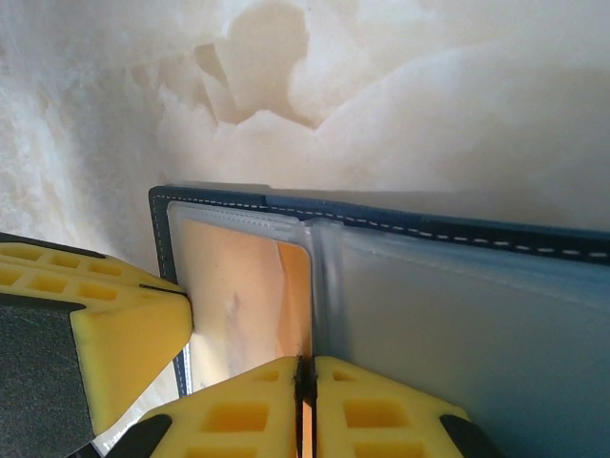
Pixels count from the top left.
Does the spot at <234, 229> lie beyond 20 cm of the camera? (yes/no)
No
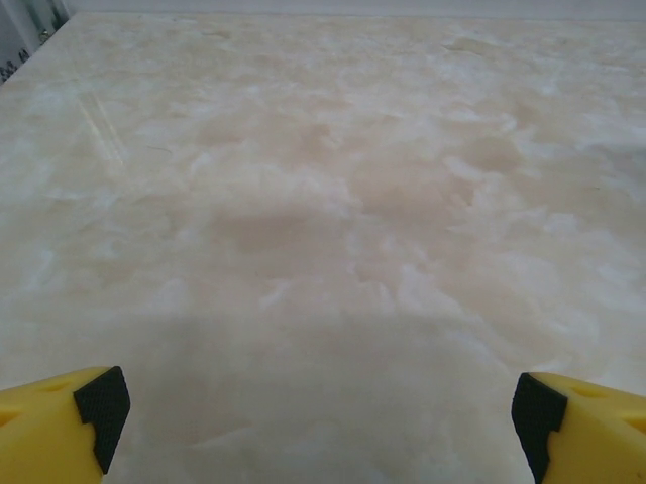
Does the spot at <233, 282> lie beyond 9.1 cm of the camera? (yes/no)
Yes
